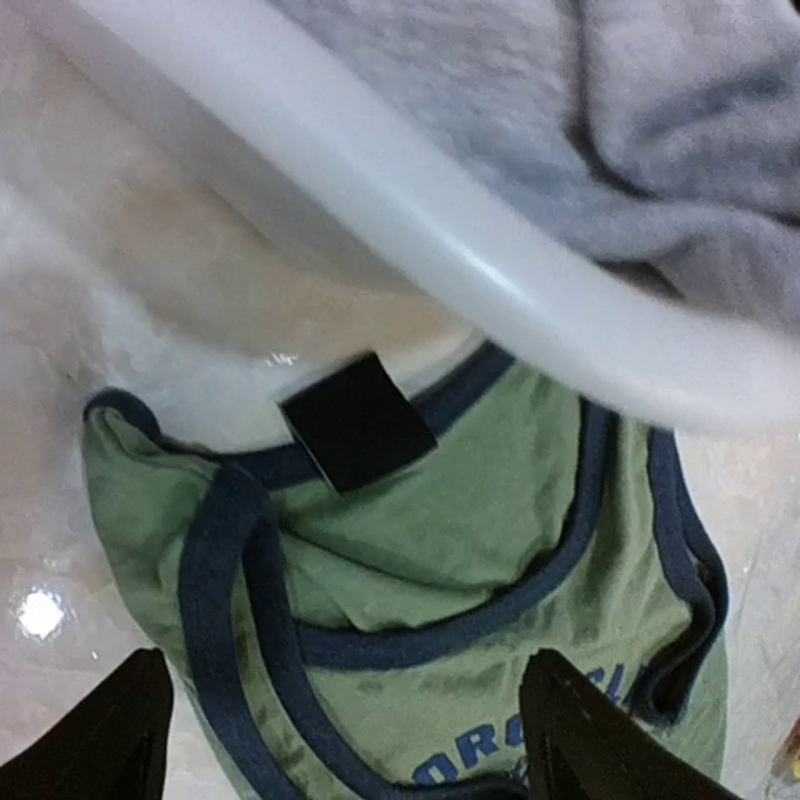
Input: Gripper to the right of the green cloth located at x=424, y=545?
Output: No.
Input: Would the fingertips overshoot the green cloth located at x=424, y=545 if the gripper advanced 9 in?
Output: Yes.
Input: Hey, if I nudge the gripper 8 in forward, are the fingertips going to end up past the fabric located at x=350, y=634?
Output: Yes.
